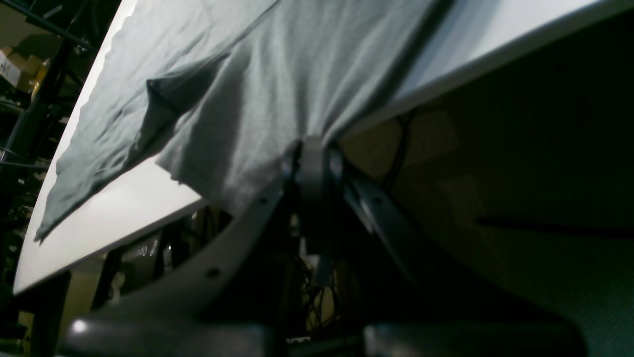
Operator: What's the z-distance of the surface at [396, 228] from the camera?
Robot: 7.1cm.
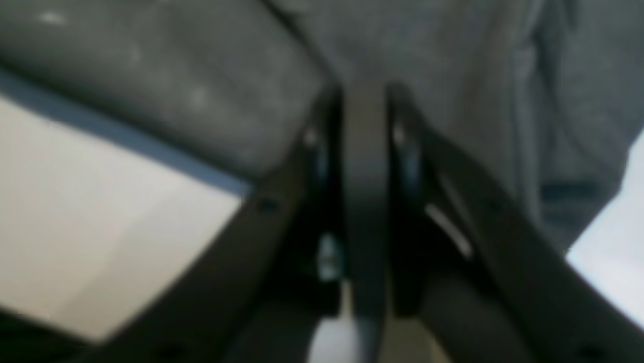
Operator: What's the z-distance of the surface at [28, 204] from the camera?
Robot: 13.4cm.
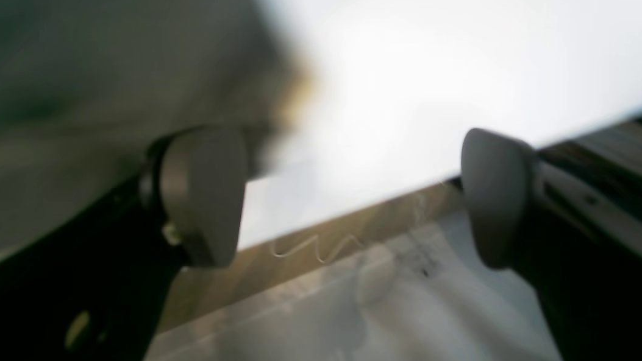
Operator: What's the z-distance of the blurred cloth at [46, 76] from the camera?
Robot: 12.3cm.
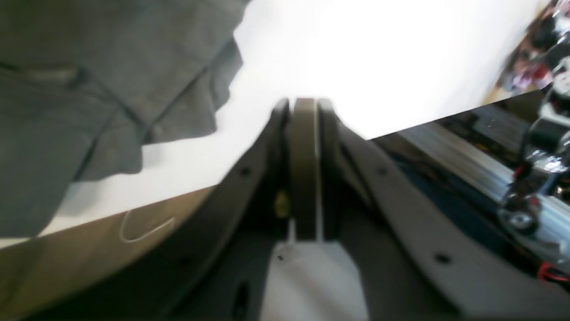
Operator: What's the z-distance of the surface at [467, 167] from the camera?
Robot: 76.4cm.
